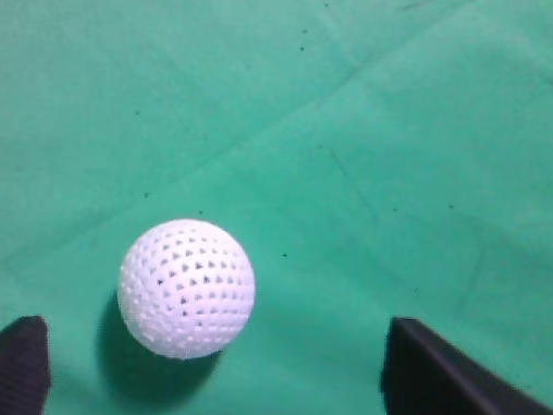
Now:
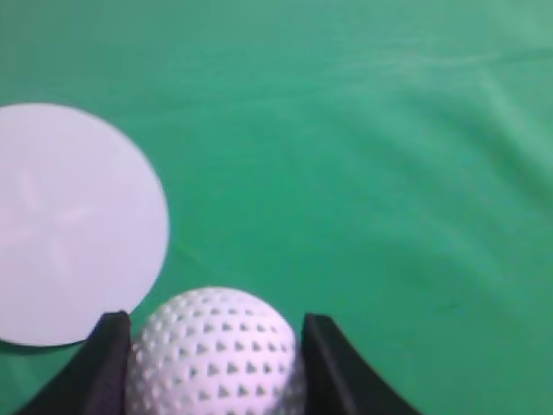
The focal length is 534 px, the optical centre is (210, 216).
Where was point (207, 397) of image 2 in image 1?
moved
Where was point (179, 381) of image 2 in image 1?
moved
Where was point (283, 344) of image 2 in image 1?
moved
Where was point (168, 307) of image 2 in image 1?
moved
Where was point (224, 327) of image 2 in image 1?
moved
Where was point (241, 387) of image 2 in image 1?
moved
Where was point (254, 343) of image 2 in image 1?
moved
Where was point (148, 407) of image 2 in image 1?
moved
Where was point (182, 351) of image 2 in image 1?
moved
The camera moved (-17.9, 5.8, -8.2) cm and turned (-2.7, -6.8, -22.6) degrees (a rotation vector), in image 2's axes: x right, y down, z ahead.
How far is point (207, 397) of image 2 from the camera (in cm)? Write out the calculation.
Match in image 1: it moved, so can't triangulate
Depth by eye ≈ 9.8 cm
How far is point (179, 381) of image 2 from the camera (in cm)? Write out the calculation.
Match in image 1: it moved, so can't triangulate
Depth by eye ≈ 9.9 cm
